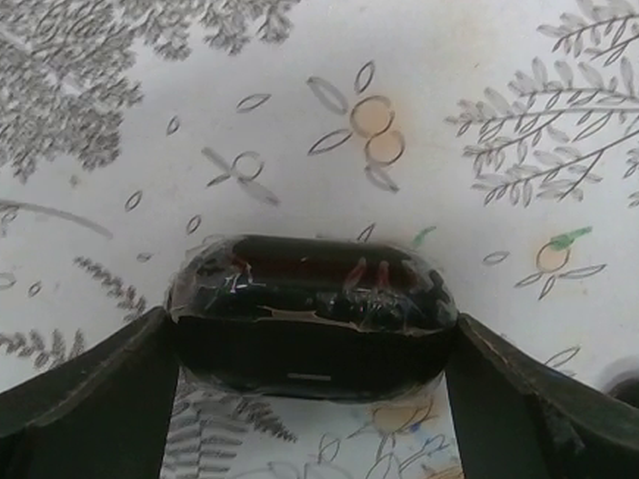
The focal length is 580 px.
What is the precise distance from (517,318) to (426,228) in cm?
3.6

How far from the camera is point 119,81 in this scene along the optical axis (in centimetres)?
13.2

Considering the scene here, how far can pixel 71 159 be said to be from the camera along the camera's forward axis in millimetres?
138

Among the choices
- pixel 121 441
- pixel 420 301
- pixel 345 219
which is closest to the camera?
pixel 121 441

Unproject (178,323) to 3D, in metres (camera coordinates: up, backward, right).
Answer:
(-0.018, -0.124, -0.031)

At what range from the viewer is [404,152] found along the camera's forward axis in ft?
0.450

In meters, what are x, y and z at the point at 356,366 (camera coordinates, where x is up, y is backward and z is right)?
(-0.027, -0.124, 0.008)

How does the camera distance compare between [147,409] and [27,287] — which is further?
[27,287]

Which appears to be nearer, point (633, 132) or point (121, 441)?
point (121, 441)

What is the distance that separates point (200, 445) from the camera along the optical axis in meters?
0.166

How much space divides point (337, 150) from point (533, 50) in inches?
1.94

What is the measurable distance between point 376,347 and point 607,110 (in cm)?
7.7

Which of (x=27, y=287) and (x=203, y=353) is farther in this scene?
(x=27, y=287)

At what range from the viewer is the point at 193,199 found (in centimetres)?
14.1

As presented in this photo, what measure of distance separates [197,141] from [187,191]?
1.3 cm

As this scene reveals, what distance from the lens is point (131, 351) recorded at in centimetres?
11.1

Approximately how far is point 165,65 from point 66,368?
0.070 meters

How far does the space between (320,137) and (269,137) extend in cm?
1.2

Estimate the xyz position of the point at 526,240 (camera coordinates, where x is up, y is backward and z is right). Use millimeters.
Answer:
(0, -145, 52)

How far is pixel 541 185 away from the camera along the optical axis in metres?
0.140

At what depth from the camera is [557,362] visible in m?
0.157

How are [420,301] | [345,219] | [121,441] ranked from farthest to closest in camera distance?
[345,219], [420,301], [121,441]

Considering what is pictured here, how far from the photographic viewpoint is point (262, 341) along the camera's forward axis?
122mm
